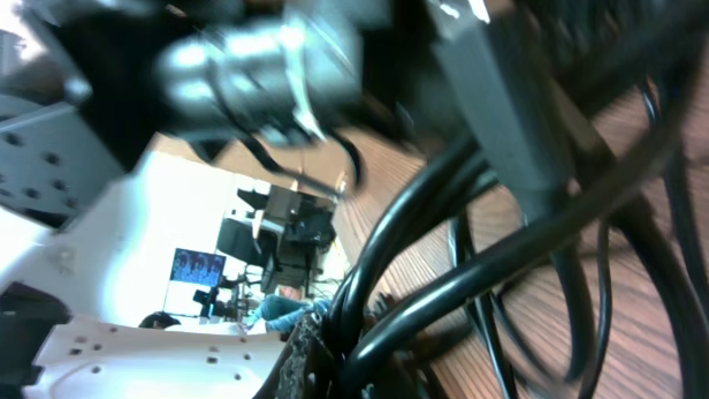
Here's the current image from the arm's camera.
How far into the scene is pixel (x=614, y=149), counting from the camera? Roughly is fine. roughly 28cm
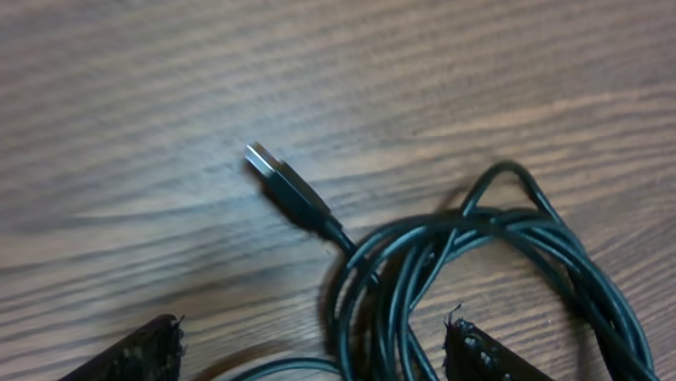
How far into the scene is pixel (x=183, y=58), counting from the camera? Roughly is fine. roughly 16cm
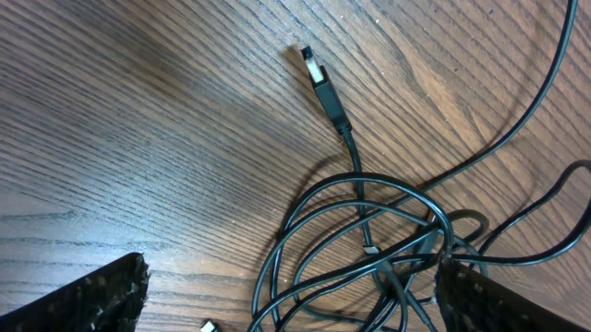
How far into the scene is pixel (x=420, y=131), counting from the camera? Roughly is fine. roughly 18cm
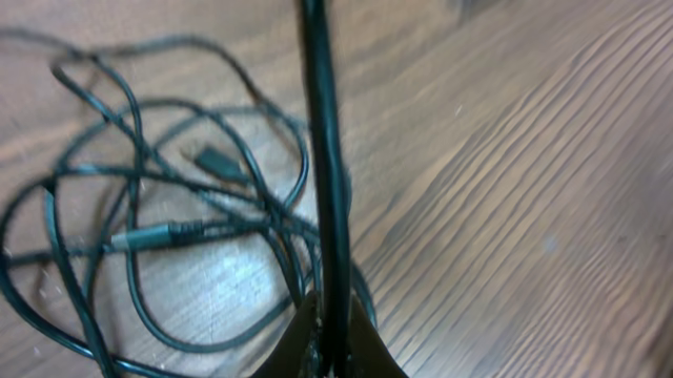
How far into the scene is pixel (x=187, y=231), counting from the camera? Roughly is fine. roughly 20cm
